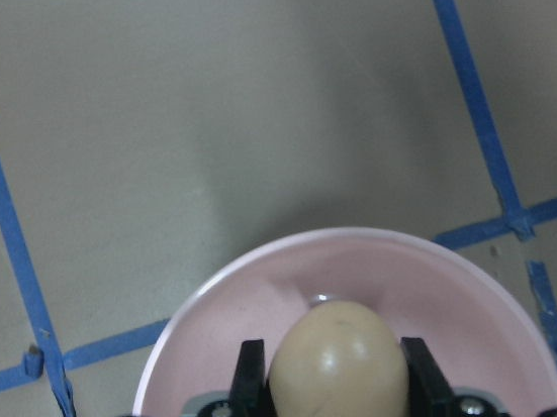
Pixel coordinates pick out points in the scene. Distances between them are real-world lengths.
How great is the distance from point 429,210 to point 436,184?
0.53 inches

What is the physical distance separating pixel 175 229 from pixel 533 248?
17.5cm

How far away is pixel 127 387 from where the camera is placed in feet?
0.77

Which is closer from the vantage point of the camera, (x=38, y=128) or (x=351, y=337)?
(x=351, y=337)

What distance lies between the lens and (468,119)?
0.743 ft

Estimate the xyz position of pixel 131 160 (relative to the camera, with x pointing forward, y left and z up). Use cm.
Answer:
(23.4, 7.2, 2.4)

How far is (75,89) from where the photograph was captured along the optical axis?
9.25 inches

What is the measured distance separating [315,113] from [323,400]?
14.1 centimetres

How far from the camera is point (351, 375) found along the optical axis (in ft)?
0.43

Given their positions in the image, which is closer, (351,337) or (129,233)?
(351,337)

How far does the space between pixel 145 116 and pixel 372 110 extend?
112mm

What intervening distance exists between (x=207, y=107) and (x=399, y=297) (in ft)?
0.42

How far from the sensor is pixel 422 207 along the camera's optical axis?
22.8 cm

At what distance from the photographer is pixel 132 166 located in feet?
0.77

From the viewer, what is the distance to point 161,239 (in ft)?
0.77

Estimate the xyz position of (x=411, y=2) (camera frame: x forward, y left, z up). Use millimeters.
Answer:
(228, -66, 102)

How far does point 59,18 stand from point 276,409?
0.695 feet

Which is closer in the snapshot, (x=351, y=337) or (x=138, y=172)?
(x=351, y=337)

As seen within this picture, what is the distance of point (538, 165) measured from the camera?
0.23 meters

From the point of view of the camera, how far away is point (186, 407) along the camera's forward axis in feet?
0.39

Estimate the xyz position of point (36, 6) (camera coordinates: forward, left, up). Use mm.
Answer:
(236, 120, 101)
